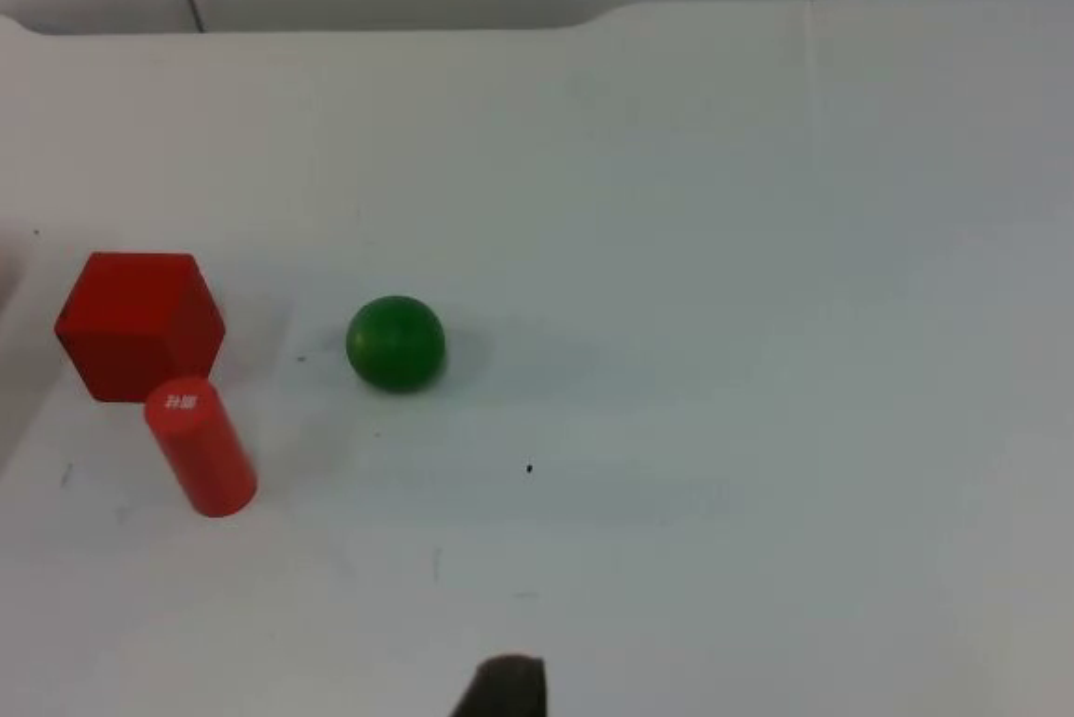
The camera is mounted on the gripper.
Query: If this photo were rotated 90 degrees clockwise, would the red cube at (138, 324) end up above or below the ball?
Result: above
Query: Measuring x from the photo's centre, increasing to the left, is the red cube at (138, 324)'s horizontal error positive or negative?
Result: positive
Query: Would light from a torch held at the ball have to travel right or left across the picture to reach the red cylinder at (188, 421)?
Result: left
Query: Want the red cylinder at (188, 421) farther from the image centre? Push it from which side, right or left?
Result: right
